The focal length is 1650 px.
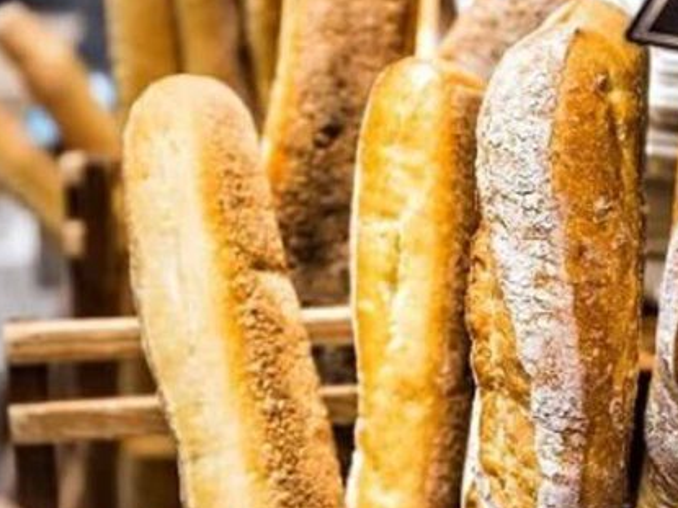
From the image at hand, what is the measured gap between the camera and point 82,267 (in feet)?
5.37

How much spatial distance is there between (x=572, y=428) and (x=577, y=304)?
0.06 meters

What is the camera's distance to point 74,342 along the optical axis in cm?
114

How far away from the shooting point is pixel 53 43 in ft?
5.98

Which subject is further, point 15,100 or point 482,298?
point 15,100

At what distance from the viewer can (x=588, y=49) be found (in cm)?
80

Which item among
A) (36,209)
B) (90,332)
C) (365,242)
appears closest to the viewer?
(365,242)

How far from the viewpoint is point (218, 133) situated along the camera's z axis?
93cm

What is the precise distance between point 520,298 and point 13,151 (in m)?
1.17

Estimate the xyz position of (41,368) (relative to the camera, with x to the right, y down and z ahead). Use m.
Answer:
(-0.21, 0.08, 1.16)

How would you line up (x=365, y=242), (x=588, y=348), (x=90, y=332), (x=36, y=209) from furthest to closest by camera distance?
(x=36, y=209)
(x=90, y=332)
(x=365, y=242)
(x=588, y=348)

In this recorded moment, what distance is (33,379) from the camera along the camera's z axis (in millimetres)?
1162

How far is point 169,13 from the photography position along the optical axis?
1.58 m

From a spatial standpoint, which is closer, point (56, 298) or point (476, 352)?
point (476, 352)

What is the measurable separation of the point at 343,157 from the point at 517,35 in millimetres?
163

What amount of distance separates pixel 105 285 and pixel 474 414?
84cm

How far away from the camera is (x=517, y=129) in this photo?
2.61 feet

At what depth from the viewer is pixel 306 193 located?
3.76ft

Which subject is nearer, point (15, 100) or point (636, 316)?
point (636, 316)

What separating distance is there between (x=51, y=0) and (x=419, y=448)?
1899 mm

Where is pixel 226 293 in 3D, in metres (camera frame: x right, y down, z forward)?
(-0.06, 0.02, 0.88)

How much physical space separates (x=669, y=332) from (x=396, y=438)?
0.18 meters

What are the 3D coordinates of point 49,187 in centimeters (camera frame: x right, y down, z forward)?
(-32, -7, 185)
